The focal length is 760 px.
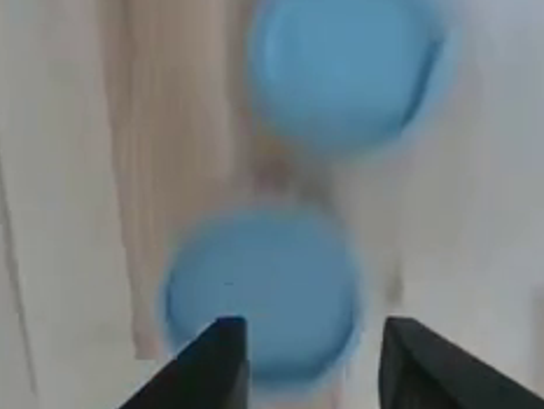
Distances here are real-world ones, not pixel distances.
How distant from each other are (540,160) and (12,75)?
197 mm

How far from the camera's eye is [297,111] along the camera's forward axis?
249mm

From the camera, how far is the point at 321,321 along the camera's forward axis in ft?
0.791

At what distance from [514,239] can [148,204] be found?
0.140 meters

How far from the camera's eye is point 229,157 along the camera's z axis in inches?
11.13

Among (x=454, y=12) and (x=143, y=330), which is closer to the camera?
(x=454, y=12)

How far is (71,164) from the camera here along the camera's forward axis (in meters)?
0.284

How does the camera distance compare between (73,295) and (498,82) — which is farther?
(73,295)

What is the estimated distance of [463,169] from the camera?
0.284 metres

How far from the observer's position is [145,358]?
0.303 m

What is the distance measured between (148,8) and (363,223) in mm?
112

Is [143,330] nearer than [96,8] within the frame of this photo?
No

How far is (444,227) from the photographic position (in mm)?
289

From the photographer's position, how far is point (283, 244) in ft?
0.773

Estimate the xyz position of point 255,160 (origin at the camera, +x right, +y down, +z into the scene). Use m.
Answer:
(-0.006, -0.016, 0.283)

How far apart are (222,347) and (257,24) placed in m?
0.169

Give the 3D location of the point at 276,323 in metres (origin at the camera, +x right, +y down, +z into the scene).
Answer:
(0.001, 0.038, 0.242)

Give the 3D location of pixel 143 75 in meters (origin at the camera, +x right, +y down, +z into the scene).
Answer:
(-0.047, -0.047, 0.275)

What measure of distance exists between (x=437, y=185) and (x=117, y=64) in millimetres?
127

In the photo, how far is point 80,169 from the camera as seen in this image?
284 mm

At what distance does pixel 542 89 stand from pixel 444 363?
21.4cm
